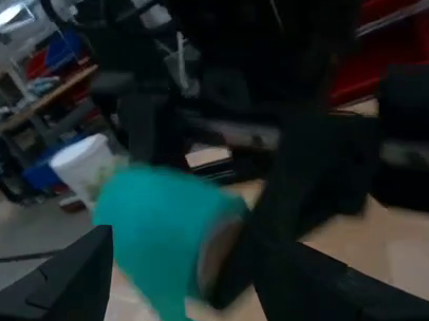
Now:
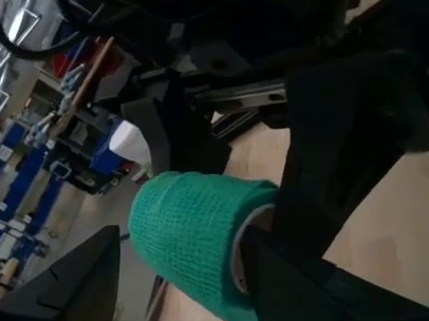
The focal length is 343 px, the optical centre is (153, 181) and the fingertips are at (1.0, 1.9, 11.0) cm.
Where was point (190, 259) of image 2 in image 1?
[160, 252]
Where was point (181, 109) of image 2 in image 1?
[169, 123]
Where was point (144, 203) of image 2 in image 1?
[120, 187]
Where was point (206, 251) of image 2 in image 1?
[179, 244]
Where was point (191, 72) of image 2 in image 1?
[189, 96]
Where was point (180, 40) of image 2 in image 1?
[196, 64]
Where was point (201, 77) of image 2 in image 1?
[197, 102]
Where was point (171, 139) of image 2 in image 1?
[159, 143]
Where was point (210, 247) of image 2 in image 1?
[185, 241]
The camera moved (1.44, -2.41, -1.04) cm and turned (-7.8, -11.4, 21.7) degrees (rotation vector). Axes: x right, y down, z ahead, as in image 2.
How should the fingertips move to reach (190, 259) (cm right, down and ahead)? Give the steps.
Same point in image 1: (160, 252)
Lens distortion: small
Without the rotation = (160, 252) rotated by (7.8, 11.4, -21.7) degrees = (245, 186)
Shift in y = 186 − 259 = -73 px
Pixels from centre = 186 − 181 = 5 px
Depth = (focal length × move down − pixels from centre × move ahead) / shift = (343 × (-2.41) − 5 × (-1.04)) / (-73) = (-826.63 − (-5.2)) / (-73) = -821.43 / (-73) = 11.3 cm
Right of the camera = (x − centre x) × depth / focal length = (190 − 153) × 11.3 / 343 = 1.2 cm
Down from the camera = (y − centre y) × depth / focal length = (259 − 181) × 11.3 / 343 = 2.6 cm
From the fingertips = (right, down, depth) − fingertips = (1.2, 2.6, 11.3) − (1.0, 1.9, 11.0) = (0.2, 0.7, 0.3) cm
Would closing now pinch that exact spot? yes
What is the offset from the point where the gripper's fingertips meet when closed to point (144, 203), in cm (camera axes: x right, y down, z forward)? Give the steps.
Same point in image 1: (120, 187)
Lens distortion: small
Without the rotation = (120, 187) rotated by (7.8, 11.4, -21.7) degrees = (183, 140)
Shift in y = 140 − 203 = -63 px
Pixels from centre = 140 − 181 = -41 px
Depth = (focal length × move down − pixels from centre × move ahead) / shift = (343 × (-2.41) − (-41) × (-1.04)) / (-63) = (-826.63 − 42.64) / (-63) = -869.27 / (-63) = 13.8 cm
Right of the camera = (x − centre x) × depth / focal length = (144 − 153) × 13.8 / 343 = -0.4 cm
Down from the camera = (y − centre y) × depth / focal length = (203 − 181) × 13.8 / 343 = 0.9 cm
From the fingertips = (right, down, depth) − fingertips = (-0.4, 0.9, 13.8) − (1.0, 1.9, 11.0) = (-1.4, -1.0, 2.8) cm
Would closing now pinch that exact spot? no
